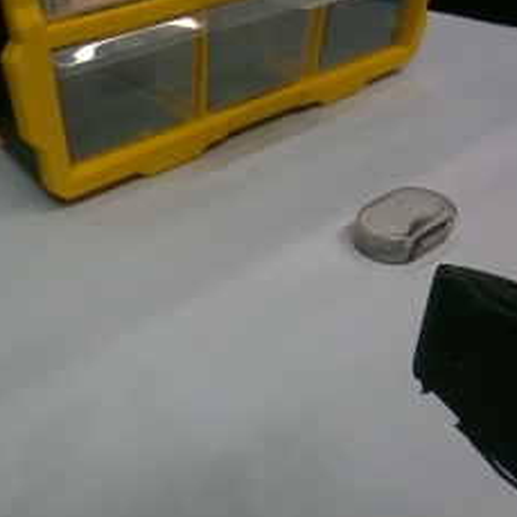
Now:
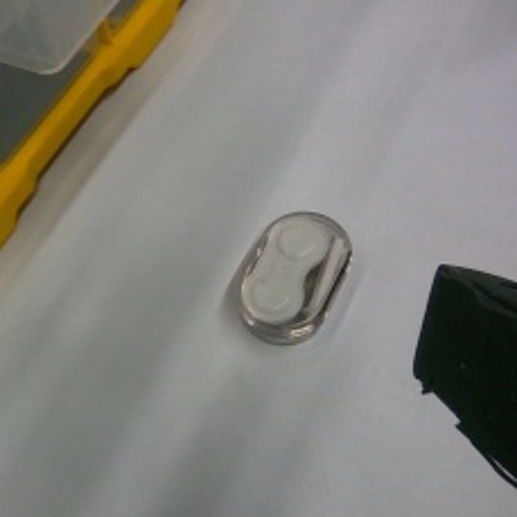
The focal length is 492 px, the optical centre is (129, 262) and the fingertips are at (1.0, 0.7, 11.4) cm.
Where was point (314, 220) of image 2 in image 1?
[433, 195]
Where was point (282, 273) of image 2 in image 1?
[397, 214]
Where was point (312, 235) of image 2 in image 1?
[429, 202]
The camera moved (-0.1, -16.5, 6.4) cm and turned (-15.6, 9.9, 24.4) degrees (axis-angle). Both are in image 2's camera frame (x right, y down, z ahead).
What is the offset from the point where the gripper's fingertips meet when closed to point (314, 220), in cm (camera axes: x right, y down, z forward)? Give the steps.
In image 1: (433, 195)
Lens distortion: small
Without the rotation = (433, 195) rotated by (15.6, -9.9, -24.4) degrees = (271, -44)
Parallax in y = -44 - 220 = -264 px
Pixels from centre = -44 - 262 = -306 px
Depth = (focal length * move down - pixels from centre * move ahead) / parallax = (492 * (-16.5) - (-306) * 6.4) / (-264) = (-8118 - (-1958.4)) / (-264) = -6159.6 / (-264) = 23.3 cm
Right of the camera = (x - centre x) * depth / focal length = (314 - 129) * 23.3 / 492 = 8.8 cm
Down from the camera = (y - centre y) * depth / focal length = (220 - 262) * 23.3 / 492 = -2.0 cm
From the fingertips = (right, down, depth) - fingertips = (8.8, -2.0, 23.3) - (1.0, 0.7, 11.4) = (7.8, -2.7, 11.9) cm
If I closed now, would that point be between the fingertips? no
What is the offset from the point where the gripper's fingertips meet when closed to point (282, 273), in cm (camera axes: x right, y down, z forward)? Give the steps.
In image 1: (397, 214)
Lens distortion: small
Without the rotation = (397, 214) rotated by (15.6, -9.9, -24.4) degrees = (244, -11)
Parallax in y = -11 - 273 = -284 px
Pixels from centre = -11 - 262 = -273 px
Depth = (focal length * move down - pixels from centre * move ahead) / parallax = (492 * (-16.5) - (-273) * 6.4) / (-284) = (-8118 - (-1747.2)) / (-284) = -6370.8 / (-284) = 22.4 cm
Right of the camera = (x - centre x) * depth / focal length = (282 - 129) * 22.4 / 492 = 7.0 cm
Down from the camera = (y - centre y) * depth / focal length = (273 - 262) * 22.4 / 492 = 0.5 cm
From the fingertips = (right, down, depth) - fingertips = (7.0, 0.5, 22.4) - (1.0, 0.7, 11.4) = (6.0, -0.2, 11.0) cm
If I closed now, would that point be between the fingertips? no
